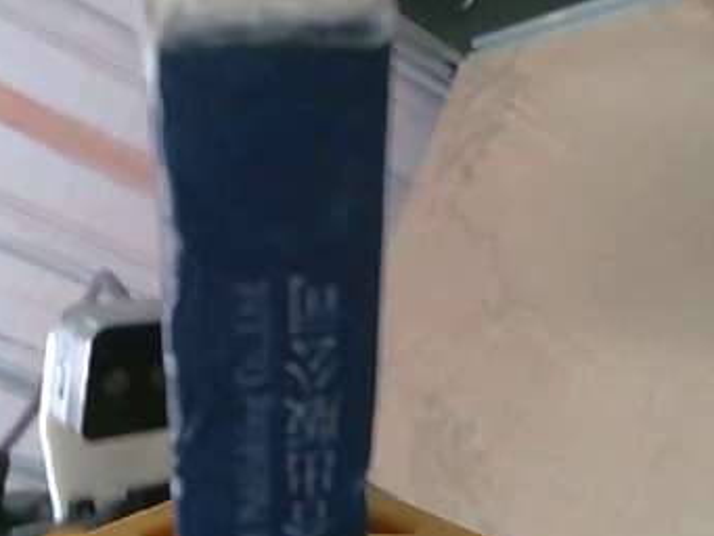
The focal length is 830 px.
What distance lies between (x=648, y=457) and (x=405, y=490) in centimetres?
22.1

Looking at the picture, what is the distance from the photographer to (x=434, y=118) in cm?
89.9

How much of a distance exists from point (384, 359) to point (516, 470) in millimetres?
213

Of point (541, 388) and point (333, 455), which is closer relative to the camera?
point (333, 455)

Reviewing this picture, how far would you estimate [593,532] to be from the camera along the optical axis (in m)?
0.496

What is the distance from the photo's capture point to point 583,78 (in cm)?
67.9

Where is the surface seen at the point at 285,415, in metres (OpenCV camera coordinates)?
(-0.004, 0.009, 0.050)

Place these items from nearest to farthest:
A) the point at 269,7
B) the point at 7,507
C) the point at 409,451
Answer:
the point at 269,7, the point at 7,507, the point at 409,451

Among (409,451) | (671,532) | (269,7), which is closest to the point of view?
(269,7)

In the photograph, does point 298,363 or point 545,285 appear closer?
point 298,363

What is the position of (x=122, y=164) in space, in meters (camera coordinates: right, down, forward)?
(-0.220, -0.097, 0.752)

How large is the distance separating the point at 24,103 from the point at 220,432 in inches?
28.88

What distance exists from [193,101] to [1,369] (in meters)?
0.748

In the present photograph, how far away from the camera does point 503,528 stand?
0.554 m

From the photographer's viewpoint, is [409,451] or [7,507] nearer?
[7,507]

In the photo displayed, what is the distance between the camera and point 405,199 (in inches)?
33.56

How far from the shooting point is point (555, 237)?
2.059ft

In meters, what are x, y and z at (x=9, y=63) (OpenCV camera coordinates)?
(-0.308, -0.181, 0.696)

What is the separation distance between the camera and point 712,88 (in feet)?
1.826

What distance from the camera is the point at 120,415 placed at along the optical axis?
27.5 cm

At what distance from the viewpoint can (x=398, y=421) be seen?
69.8 centimetres

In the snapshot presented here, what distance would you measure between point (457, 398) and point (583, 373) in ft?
0.401
